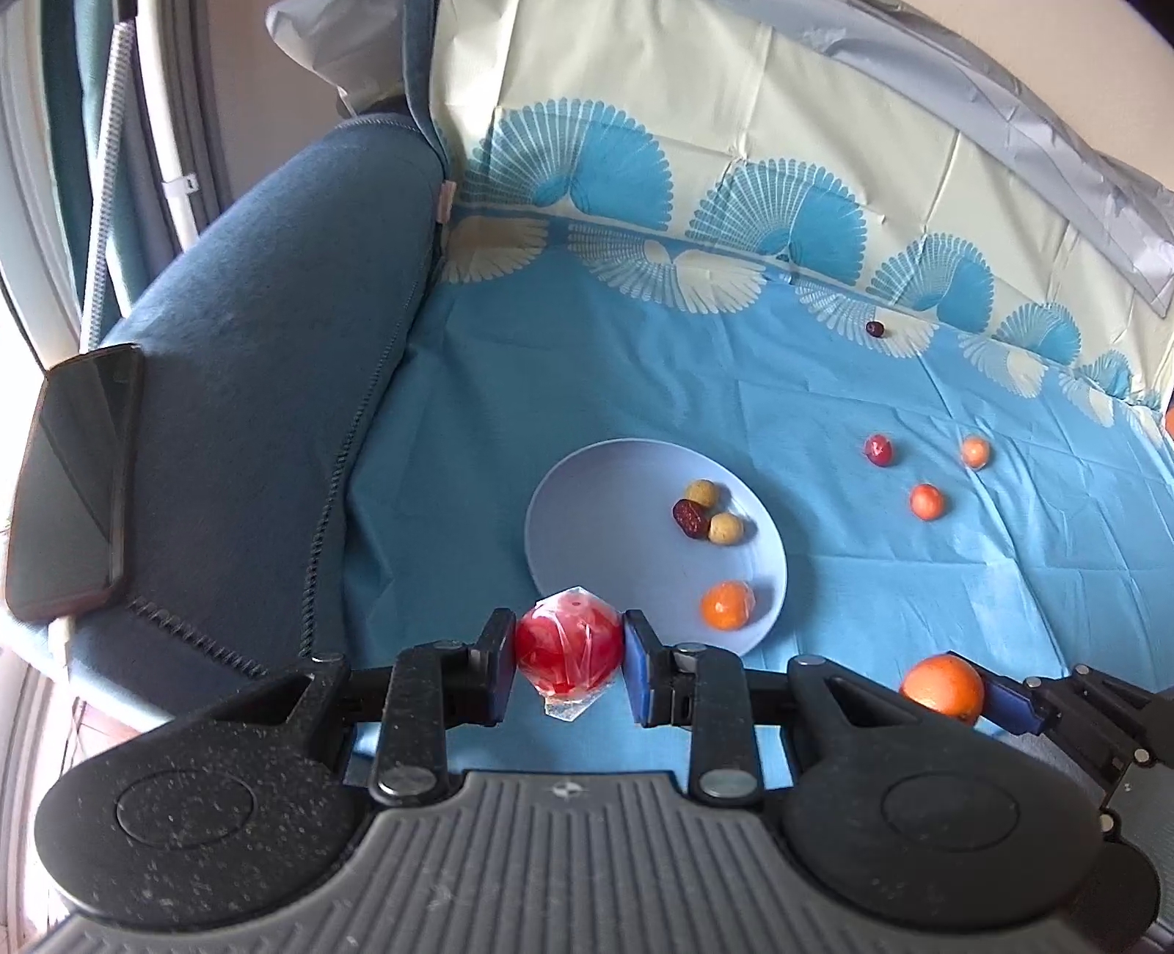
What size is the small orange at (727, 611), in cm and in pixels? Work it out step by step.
Physical size ≈ 3.4 cm
Edge pixels: (727, 581), (727, 631)
Size in pixels = 631 − 581 = 50 px
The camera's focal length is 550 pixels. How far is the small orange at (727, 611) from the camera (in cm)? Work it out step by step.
Distance = focal length × physical size / size in pixels = 550 × 3.4 / 50 = 37.4 cm
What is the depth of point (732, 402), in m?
0.530
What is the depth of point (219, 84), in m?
0.588
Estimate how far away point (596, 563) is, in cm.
38.7
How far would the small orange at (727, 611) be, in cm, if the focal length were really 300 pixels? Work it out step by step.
Distance = focal length × physical size / size in pixels = 300 × 3.4 / 50 = 20.4 cm
